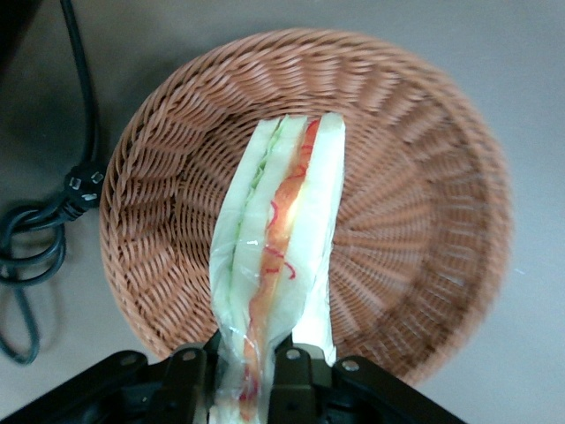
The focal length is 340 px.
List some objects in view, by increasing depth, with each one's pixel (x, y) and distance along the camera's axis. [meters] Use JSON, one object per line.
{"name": "black power cable", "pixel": [81, 192], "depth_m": 0.259}
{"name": "brown wicker basket", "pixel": [418, 259], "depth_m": 0.290}

